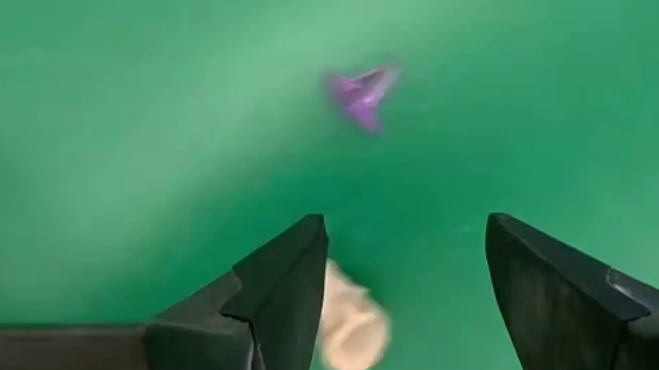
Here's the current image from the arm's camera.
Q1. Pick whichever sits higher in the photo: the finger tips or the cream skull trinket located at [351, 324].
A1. In the photo, the finger tips appear higher than the cream skull trinket located at [351, 324].

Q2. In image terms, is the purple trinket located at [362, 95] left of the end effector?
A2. yep

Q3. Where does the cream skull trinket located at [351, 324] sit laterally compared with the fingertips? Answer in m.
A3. Around 0.013 m left.

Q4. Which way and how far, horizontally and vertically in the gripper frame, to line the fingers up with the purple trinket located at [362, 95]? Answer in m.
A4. Go 0.011 m left and 0.034 m up.

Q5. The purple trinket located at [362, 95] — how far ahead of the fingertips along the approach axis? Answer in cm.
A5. 0.6 cm in the pointing direction.

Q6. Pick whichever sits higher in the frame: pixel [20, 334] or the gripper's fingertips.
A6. In the frame, the gripper's fingertips appear higher than pixel [20, 334].

